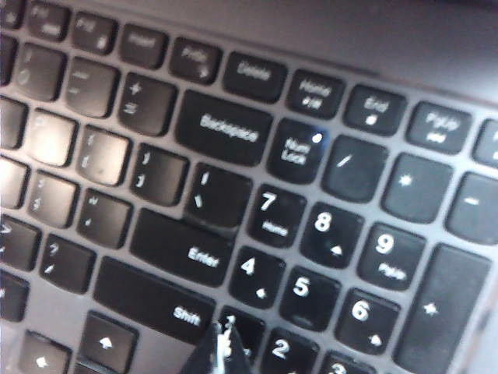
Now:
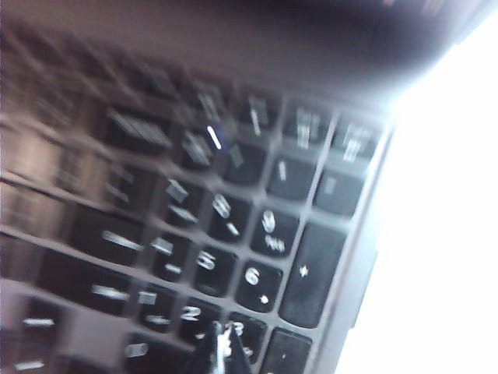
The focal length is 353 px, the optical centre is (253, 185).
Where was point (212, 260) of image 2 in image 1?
[307, 286]
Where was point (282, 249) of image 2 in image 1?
[400, 279]
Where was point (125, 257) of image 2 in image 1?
[201, 274]
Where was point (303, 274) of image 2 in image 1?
[428, 312]
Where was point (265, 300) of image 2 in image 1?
[377, 341]
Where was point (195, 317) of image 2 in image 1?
[284, 351]
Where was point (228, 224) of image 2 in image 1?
[331, 245]
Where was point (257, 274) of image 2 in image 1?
[366, 308]
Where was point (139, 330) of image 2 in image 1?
hidden
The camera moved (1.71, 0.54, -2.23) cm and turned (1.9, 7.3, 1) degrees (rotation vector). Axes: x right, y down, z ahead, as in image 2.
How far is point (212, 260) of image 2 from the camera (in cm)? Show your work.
Match in image 1: (307, 286)
Lens distortion: small
With the camera's turn undone = (307, 286) rotated by (-1.9, -7.3, -1) degrees = (264, 297)
Disparity in x = 264 - 212 = 52 px
Pixels from centre = 264 - 253 = 11 px
Depth = (focal length × move right - pixels from centre × move ahead) / disparity = (353 × 1.71 - 11 × (-2.23)) / 52 = (603.63 - (-24.53)) / 52 = 628.16 / 52 = 12.1 cm
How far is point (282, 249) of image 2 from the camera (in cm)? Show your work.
Match in image 1: (400, 279)
Lens distortion: small
With the camera's turn undone = (400, 279) rotated by (-1.9, -7.3, -1) degrees = (352, 285)
Disparity in x = 352 - 282 = 70 px
Pixels from centre = 352 - 253 = 99 px
Depth = (focal length × move right - pixels from centre × move ahead) / disparity = (353 × 1.71 - 99 × (-2.23)) / 70 = (603.63 - (-220.77)) / 70 = 824.4 / 70 = 11.8 cm
